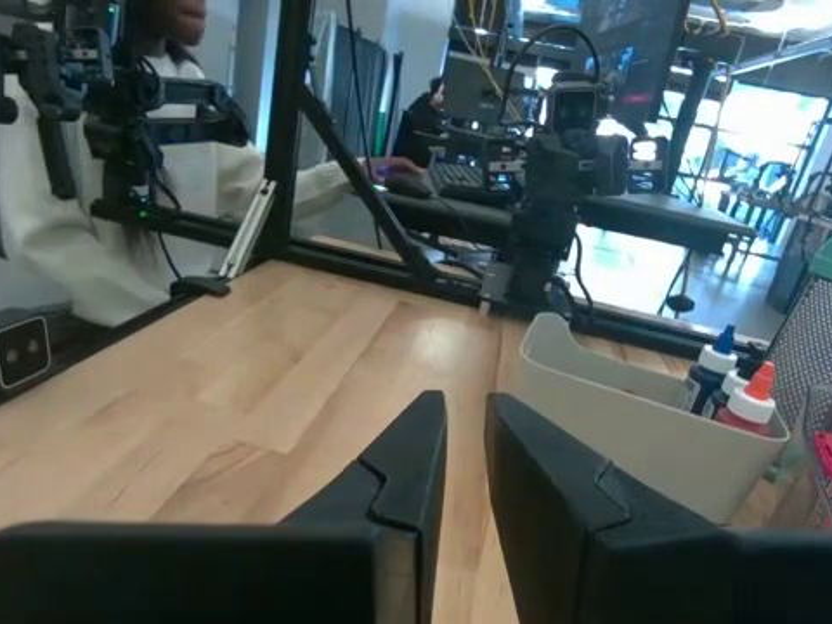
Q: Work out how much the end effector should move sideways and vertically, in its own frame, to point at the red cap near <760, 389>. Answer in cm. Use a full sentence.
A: The sideways and vertical offset from the gripper's axis to the red cap near <760, 389> is 22.2 centimeters to the right and 12.8 centimeters down.
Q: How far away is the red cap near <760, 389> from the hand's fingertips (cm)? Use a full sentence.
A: The separation between the fingertips and the red cap near <760, 389> measures 35.7 centimeters.
